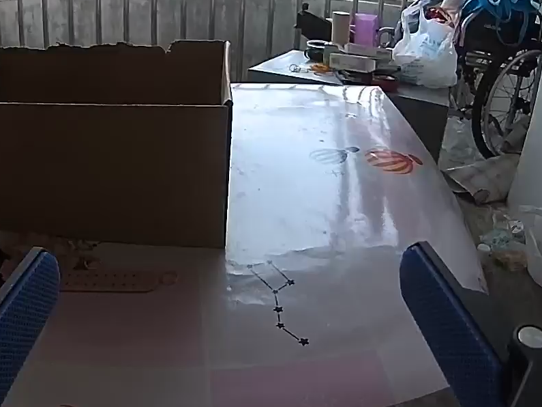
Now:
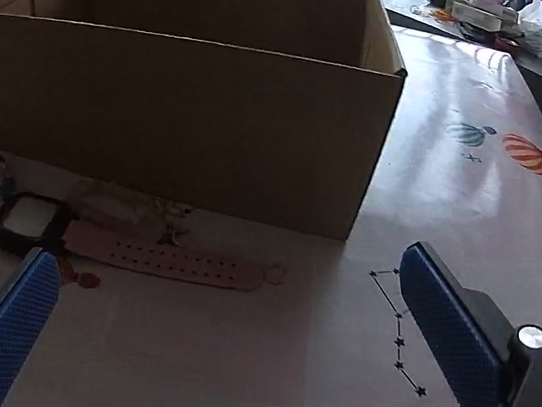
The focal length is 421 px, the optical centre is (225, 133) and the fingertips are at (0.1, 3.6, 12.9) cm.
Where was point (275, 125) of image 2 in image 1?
[148, 163]
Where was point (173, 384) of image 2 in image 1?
[99, 363]
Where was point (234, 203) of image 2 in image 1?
[130, 233]
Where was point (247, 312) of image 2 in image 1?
[150, 306]
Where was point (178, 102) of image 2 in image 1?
[74, 157]
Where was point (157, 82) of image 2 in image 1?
[57, 144]
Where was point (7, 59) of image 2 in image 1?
out of view
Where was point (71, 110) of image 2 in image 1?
out of view
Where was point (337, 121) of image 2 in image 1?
[193, 152]
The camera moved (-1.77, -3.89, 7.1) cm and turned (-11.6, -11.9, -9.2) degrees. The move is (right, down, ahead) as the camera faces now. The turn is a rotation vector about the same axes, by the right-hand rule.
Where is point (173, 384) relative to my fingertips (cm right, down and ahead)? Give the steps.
Same point in image 1: (99, 363)
Lens distortion: significant, but it mostly cancels in the depth
With the camera's turn undone = (99, 363) rotated by (11.6, 11.9, 9.2) degrees = (172, 242)
Disparity in y = 242 - 384 = -142 px
Pixels from centre = 242 - 133 = 109 px
Depth = (focal length * move down - pixels from centre * move ahead) / disparity = (421 * (-3.89) - 109 * 7.1) / (-142) = (-1637.69 - 773.9) / (-142) = -2411.59 / (-142) = 17.0 cm
Right of the camera ≈ -2.4 cm
Down from the camera ≈ 11.7 cm
From the fingertips = (right, down, depth) - fingertips = (-2.4, 11.7, 17.0) - (0.1, 3.6, 12.9) = (-2.5, 8.1, 4.1) cm
If I closed now, would that point be between the fingertips? no
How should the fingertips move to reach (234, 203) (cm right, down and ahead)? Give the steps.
Same point in image 1: (130, 233)
Lens distortion: small
With the camera's turn undone = (130, 233) rotated by (11.6, 11.9, 9.2) degrees = (213, 136)
Disparity in y = 136 - 203 = -67 px
Pixels from centre = 136 - 133 = 3 px
Depth = (focal length * move down - pixels from centre * move ahead) / disparity = (421 * (-3.89) - 3 * 7.1) / (-67) = (-1637.69 - 21.3) / (-67) = -1658.99 / (-67) = 24.8 cm
Right of the camera = (x - centre x) * depth / focal length = (234 - 225) * 24.8 / 421 = 0.5 cm
Down from the camera = (y - centre y) * depth / focal length = (203 - 133) * 24.8 / 421 = 4.1 cm
From the fingertips = (right, down, depth) - fingertips = (0.5, 4.1, 24.8) - (0.1, 3.6, 12.9) = (0.4, 0.5, 11.9) cm
If I closed now, would that point be between the fingertips? no
